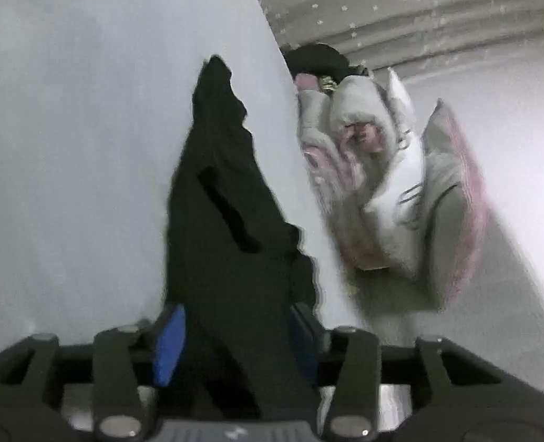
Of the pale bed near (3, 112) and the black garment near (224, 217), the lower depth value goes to the pale bed.
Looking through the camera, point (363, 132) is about 101 centimeters away.
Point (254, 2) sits 106 centimeters from the camera.
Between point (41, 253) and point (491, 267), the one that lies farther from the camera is point (491, 267).
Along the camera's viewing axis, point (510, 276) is 114 centimeters out.
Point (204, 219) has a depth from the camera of 25 centimeters.
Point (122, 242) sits 16 centimeters from the camera.
